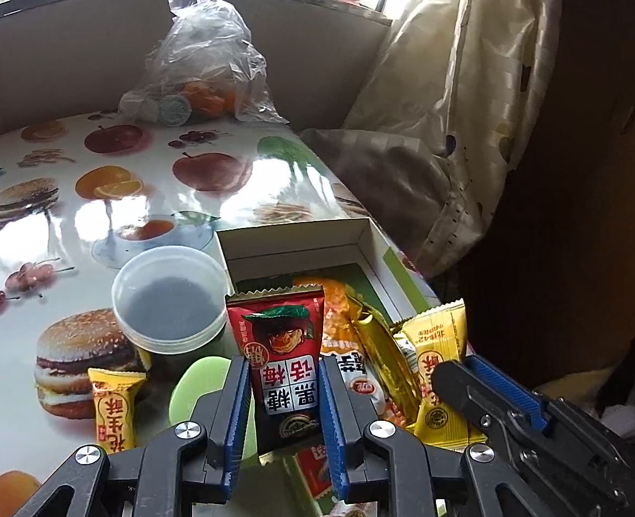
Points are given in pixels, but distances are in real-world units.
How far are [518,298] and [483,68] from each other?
61.3 centimetres

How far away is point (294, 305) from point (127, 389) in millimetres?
122

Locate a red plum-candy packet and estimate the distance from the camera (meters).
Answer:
(285, 357), 0.117 meters

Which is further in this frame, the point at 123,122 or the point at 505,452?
the point at 123,122

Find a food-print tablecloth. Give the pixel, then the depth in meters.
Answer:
(12, 255), 0.205 meters

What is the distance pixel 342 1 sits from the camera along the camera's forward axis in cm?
51.8

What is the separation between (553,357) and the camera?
719mm

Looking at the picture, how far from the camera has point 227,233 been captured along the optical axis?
0.25m

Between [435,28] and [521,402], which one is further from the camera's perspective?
[435,28]

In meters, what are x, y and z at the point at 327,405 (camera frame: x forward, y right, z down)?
(0.094, 0.004, 0.044)

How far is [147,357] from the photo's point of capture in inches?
6.98

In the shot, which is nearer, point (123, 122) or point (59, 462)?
point (59, 462)

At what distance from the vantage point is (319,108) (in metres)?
0.67

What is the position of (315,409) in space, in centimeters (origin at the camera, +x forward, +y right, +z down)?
(11.3, 0.0, 5.5)

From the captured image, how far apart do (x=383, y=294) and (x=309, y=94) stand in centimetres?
51.0

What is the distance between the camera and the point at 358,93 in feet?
2.27

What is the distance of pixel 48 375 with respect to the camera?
0.16m

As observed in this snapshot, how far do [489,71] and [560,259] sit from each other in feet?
1.64

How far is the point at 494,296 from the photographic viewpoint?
0.87 meters
